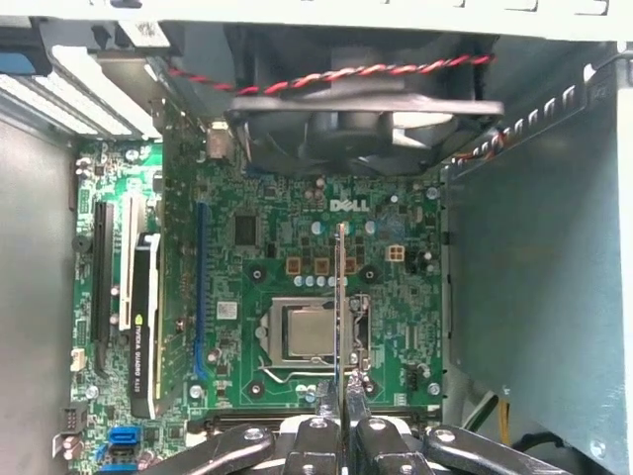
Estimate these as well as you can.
[INFO] the case fan at pixel <356, 109> or the CPU socket at pixel <297, 332> in front: the case fan
[INFO] estimated depth of the expansion card at pixel <143, 318>: 0.19 m
[INFO] farther from viewpoint pixel <341, 23> vs pixel <32, 379>: pixel <32, 379>
